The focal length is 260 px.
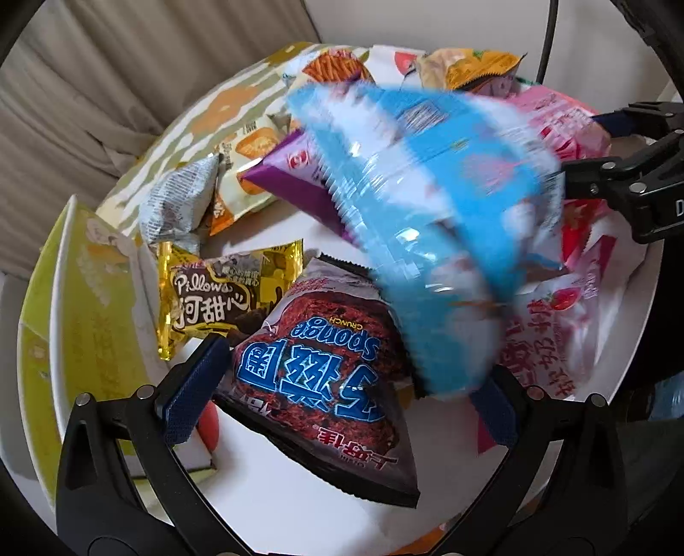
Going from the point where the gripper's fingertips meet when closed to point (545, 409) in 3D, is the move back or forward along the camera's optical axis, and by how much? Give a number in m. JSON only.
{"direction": "back", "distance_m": 0.077}

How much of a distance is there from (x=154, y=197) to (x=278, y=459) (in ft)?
0.830

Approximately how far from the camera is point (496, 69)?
0.515ft

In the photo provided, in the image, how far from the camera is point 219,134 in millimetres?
758

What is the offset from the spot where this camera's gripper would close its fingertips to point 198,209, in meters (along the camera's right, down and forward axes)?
(-0.134, -0.086, 0.090)

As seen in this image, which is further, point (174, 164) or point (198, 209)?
point (174, 164)

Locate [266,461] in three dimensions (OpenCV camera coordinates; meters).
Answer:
(-0.057, 0.153, 0.154)

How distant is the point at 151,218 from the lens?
0.198 meters

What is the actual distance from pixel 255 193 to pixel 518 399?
0.782 ft

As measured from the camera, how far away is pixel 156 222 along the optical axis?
198 mm

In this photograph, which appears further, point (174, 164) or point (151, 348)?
point (174, 164)

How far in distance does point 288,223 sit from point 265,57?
1374 mm

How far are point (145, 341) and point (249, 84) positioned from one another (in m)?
1.085

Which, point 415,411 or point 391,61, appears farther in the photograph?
point 391,61

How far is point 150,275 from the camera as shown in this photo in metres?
0.282

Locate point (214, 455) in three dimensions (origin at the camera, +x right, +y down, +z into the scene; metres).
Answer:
(-0.110, 0.168, 0.165)

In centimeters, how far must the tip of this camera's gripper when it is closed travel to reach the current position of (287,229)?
13.4

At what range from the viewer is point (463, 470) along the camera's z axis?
0.116 m

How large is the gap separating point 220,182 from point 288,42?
4.523 ft

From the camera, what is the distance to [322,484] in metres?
0.137

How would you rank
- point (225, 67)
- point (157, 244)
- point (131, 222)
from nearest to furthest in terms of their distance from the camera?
point (157, 244)
point (131, 222)
point (225, 67)

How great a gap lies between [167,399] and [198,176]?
208mm

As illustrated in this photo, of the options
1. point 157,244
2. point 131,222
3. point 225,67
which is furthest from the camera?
point 225,67

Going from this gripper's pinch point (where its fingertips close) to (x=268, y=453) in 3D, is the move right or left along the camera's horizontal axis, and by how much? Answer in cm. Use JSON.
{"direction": "left", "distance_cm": 5.5}

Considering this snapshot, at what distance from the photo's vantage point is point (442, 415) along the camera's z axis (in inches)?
5.45

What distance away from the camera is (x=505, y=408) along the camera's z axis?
0.209 feet

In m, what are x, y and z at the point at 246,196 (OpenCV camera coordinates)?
(-0.086, -0.062, 0.226)
